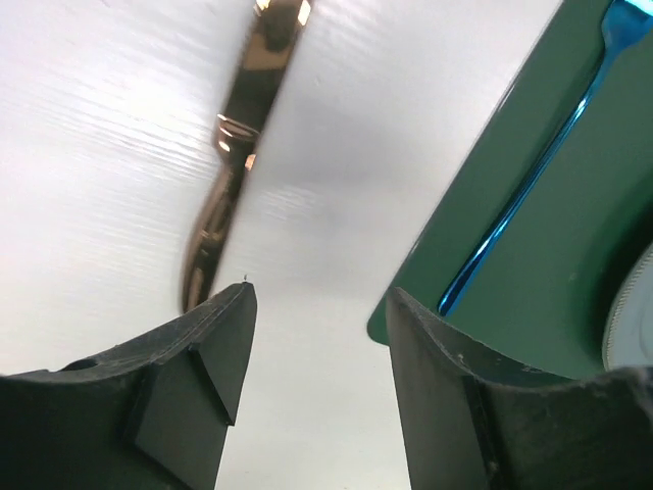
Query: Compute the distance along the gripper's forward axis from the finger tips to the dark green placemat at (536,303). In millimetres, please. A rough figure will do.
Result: 52
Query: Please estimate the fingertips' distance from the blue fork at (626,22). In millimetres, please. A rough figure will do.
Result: 174
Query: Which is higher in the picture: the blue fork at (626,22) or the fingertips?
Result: the blue fork at (626,22)
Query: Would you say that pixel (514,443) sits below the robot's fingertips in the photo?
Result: yes
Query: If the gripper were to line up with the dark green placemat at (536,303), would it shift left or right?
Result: right
